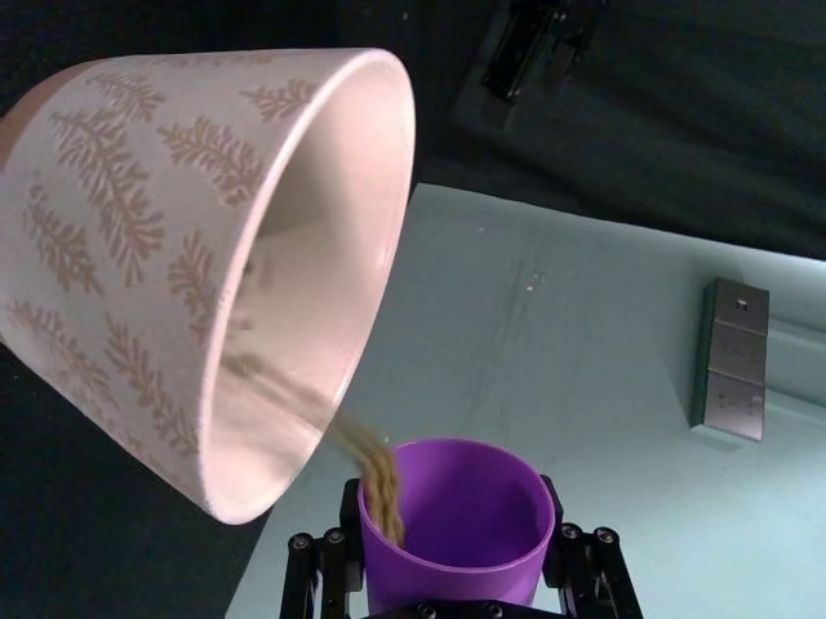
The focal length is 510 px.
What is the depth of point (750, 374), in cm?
78.4
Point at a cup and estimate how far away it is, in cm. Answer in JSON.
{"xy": [458, 522], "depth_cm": 16.0}
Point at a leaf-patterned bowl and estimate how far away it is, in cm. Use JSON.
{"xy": [130, 232], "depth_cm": 9.6}
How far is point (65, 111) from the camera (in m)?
0.112
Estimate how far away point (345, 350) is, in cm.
21.0
